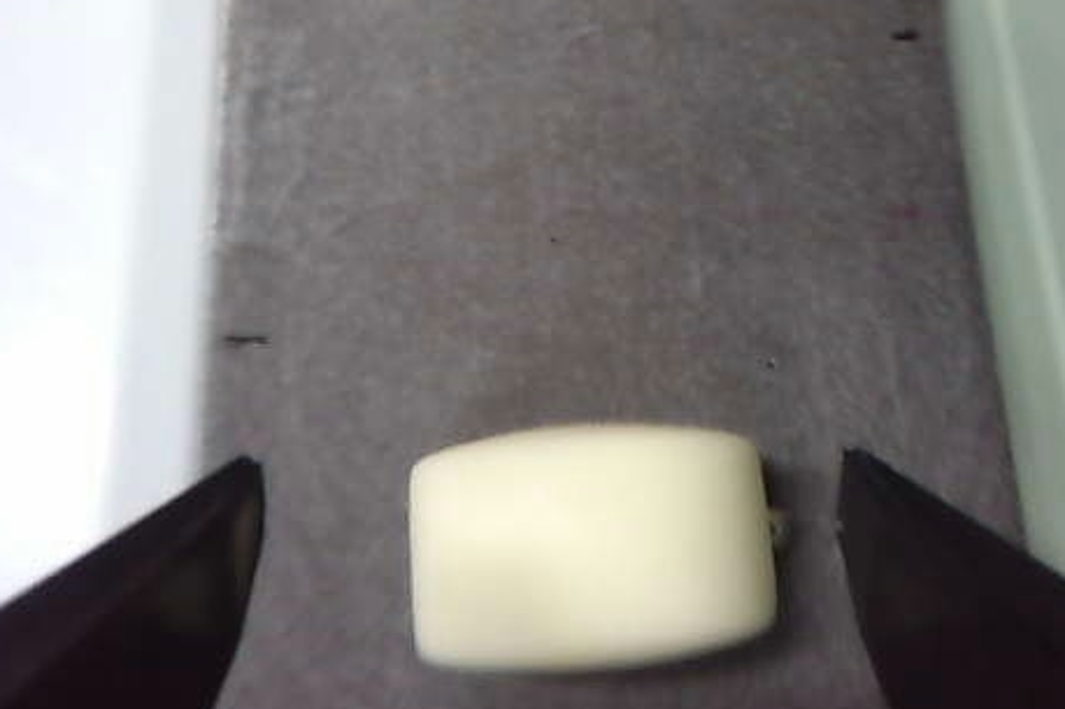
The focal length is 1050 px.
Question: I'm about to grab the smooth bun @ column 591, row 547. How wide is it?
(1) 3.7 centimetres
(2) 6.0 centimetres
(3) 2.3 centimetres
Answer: (1)

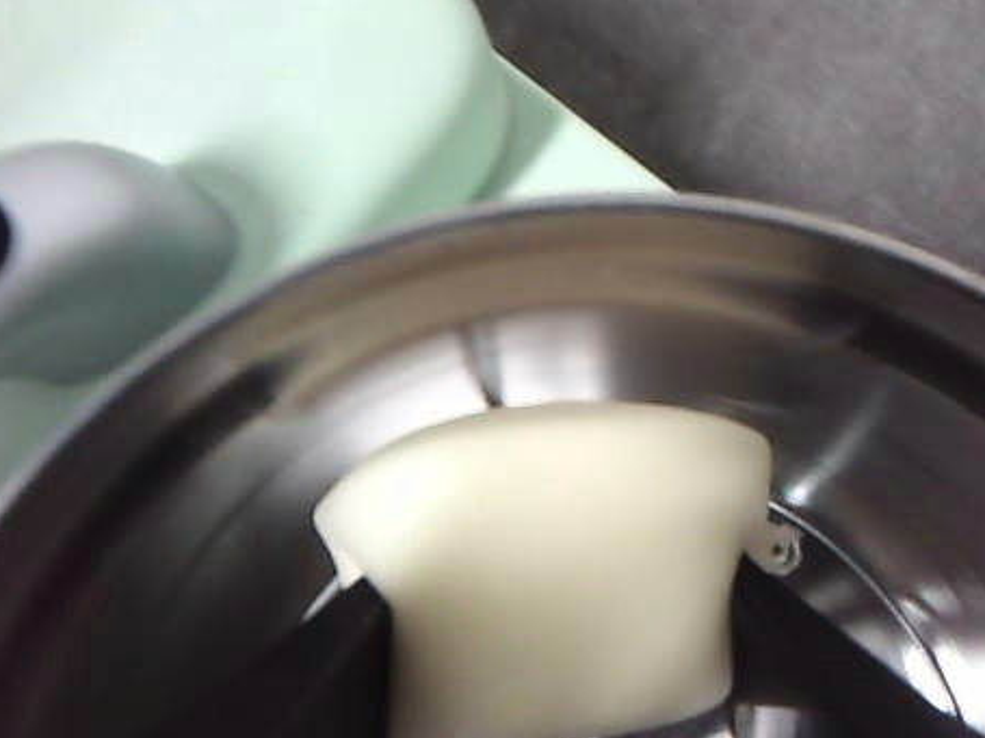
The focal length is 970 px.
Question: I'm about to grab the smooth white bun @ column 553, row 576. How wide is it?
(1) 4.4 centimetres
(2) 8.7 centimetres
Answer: (1)

